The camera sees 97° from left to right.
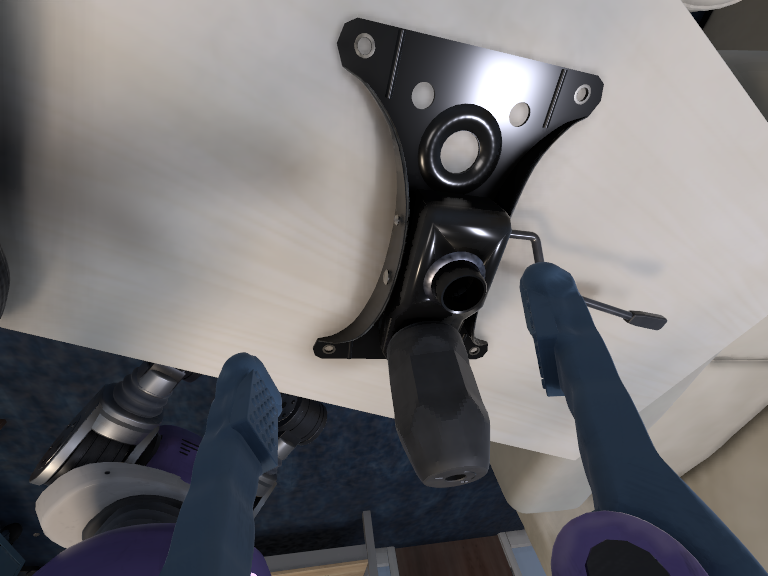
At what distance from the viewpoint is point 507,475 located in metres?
0.713

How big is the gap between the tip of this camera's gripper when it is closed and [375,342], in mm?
206

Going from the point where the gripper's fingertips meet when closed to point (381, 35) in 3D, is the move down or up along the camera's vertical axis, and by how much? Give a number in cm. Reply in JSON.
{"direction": "up", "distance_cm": 17.0}

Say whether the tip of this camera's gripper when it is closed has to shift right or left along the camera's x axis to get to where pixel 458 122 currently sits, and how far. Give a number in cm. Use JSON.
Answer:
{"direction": "right", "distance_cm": 4.8}

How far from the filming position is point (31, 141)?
0.670 ft

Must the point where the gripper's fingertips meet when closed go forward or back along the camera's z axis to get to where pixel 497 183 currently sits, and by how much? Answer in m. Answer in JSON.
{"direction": "forward", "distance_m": 0.132}

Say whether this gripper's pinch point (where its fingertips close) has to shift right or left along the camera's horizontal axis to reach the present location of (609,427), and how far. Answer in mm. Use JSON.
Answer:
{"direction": "right", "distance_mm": 39}

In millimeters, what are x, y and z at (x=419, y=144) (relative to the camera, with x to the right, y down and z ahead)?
(25, -101, 240)

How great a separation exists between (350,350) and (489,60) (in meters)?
0.259

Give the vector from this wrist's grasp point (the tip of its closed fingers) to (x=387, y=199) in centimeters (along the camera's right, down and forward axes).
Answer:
(0.0, -8.8, 12.7)

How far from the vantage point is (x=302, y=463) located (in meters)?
1.598

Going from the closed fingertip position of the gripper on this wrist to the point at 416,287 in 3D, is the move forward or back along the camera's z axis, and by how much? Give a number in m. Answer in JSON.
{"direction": "forward", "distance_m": 0.109}

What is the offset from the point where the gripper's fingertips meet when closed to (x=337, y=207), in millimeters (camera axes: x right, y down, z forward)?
(-38, -81, 124)

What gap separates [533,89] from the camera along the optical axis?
23.2 centimetres

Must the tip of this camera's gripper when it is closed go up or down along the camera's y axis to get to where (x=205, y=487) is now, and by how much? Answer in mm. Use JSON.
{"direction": "down", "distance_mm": 29}

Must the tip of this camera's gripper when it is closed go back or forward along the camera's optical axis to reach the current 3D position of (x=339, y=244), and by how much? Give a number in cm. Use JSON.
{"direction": "forward", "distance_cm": 14.1}

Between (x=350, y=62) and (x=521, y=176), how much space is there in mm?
140

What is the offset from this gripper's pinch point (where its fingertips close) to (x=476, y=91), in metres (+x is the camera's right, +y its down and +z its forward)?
(0.059, -0.151, 0.093)

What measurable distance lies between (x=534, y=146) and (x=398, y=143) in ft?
0.356

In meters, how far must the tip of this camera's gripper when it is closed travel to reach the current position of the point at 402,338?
0.141
